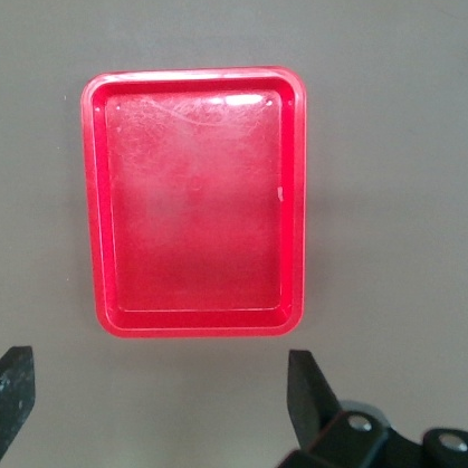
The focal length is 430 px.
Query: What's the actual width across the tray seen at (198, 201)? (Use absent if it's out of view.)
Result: About 0.270 m.
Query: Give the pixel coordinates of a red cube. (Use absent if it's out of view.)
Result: absent
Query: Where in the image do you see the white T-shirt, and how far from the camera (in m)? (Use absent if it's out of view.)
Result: absent
